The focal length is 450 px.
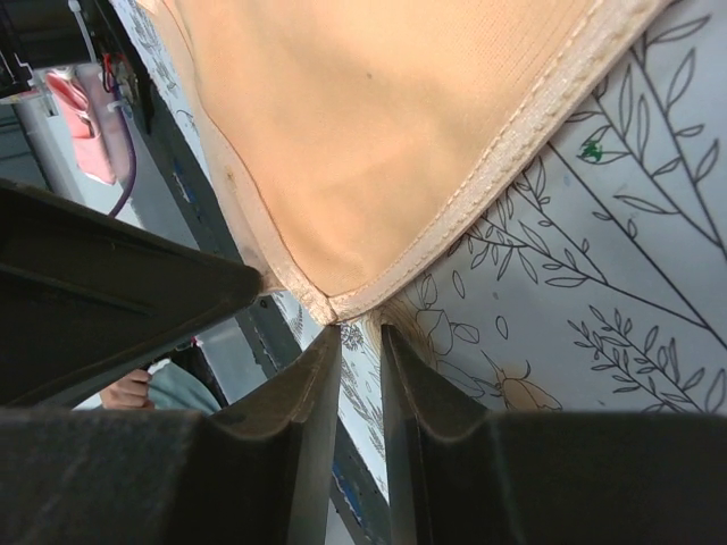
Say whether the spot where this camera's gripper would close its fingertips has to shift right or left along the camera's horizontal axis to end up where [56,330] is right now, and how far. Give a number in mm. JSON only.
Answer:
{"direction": "left", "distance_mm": 86}

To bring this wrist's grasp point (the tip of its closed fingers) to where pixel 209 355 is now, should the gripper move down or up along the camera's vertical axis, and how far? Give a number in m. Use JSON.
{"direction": "down", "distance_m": 0.101}

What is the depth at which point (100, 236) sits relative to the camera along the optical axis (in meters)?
0.137

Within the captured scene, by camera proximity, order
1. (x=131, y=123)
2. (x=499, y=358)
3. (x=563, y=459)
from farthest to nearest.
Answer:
(x=131, y=123) > (x=499, y=358) > (x=563, y=459)

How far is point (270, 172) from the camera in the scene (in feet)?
0.514

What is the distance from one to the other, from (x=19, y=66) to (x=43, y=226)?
0.303 metres

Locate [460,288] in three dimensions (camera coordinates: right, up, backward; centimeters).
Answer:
(2.5, -0.3, -11.6)

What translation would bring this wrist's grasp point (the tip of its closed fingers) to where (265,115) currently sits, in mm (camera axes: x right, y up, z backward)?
(-33, 75, -4)

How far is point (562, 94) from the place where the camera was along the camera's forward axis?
7.1 cm

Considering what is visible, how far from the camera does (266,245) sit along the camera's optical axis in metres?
0.156

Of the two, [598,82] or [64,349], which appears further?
[64,349]

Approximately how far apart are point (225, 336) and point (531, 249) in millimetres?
429

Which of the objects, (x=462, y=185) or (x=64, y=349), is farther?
(x=64, y=349)

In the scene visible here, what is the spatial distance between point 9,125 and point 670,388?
2.879m

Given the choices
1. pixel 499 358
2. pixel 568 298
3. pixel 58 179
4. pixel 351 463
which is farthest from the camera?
pixel 58 179

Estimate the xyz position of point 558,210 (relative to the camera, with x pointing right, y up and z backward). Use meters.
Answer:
(0.036, 0.012, -0.083)

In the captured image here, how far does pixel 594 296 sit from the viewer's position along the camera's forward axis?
8.4 centimetres

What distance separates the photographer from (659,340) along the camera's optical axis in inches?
3.01

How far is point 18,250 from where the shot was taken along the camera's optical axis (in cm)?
12.7

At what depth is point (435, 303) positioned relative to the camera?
128 mm

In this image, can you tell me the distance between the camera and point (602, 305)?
83mm

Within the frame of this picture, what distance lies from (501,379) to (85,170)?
3.154ft

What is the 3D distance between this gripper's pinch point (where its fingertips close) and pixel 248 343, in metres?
0.257

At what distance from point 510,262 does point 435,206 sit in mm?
21

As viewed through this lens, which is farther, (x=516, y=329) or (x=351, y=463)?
(x=351, y=463)

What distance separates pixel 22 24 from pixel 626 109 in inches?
16.47

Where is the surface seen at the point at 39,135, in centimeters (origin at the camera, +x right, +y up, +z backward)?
(-160.6, 70.2, -218.1)
